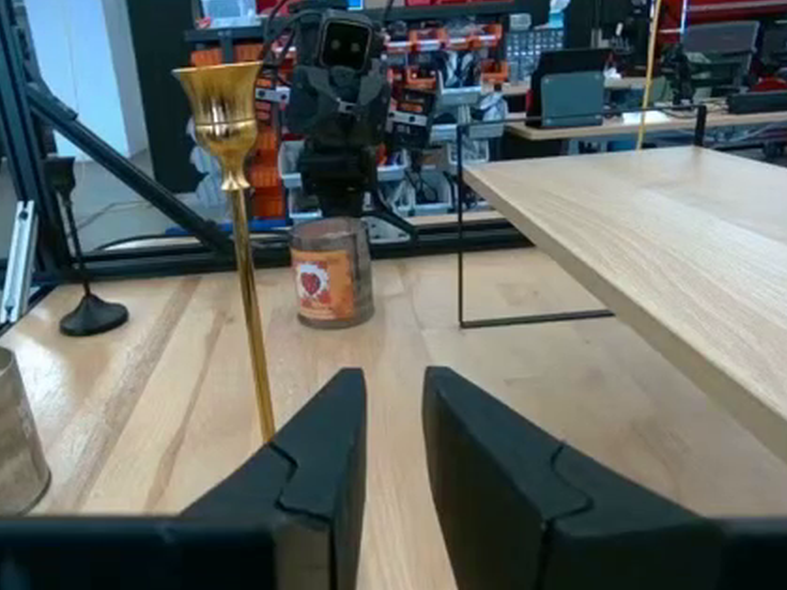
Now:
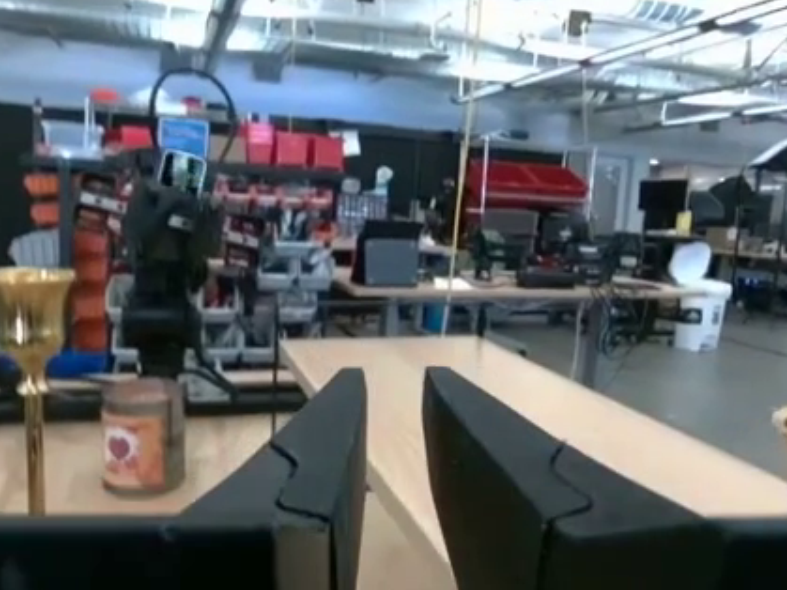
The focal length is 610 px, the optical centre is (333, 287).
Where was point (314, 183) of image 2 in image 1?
[481, 18]
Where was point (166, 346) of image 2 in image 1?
[344, 190]
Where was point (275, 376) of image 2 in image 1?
[459, 216]
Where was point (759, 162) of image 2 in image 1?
out of view
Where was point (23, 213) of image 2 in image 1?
hidden
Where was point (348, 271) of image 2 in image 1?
[522, 115]
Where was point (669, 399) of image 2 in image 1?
out of view
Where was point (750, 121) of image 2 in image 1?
out of view
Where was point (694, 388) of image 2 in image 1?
out of view
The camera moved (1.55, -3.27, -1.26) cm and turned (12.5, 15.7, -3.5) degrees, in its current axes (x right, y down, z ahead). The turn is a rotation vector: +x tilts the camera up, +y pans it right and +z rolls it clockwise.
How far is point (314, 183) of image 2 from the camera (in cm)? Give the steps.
In image 1: (481, 18)
Lens distortion: small
Without the rotation = (481, 18) rotated by (-12.5, -15.7, 3.5) degrees = (317, 175)
Shift in y = 175 - 183 = -8 px, too small to triangulate
Depth by eye ≈ 246.4 cm
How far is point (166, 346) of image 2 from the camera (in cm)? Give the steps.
In image 1: (344, 190)
Lens distortion: small
Without the rotation = (344, 190) rotated by (-12.5, -15.7, 3.5) degrees = (176, 319)
Shift in y = 319 - 346 = -27 px
Pixels from centre = 319 - 287 = 32 px
Depth = (focal length × move down - pixels from centre × move ahead) / shift = (610 × (-3.27) - 32 × (-1.26)) / (-27) = (-1994.7 - (-40.32)) / (-27) = -1954.38 / (-27) = 72.4 cm
